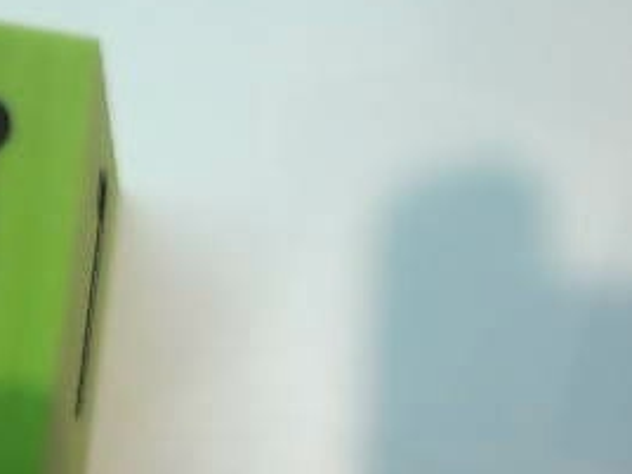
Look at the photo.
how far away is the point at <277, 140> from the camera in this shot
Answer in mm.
168 mm.

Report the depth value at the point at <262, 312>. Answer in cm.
16.0 cm.

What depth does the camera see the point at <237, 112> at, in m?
0.168 m.

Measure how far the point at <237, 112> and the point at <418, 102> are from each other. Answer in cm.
2.9 cm.

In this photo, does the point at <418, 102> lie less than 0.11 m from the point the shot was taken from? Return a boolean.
False

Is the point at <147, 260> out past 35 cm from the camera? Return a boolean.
False

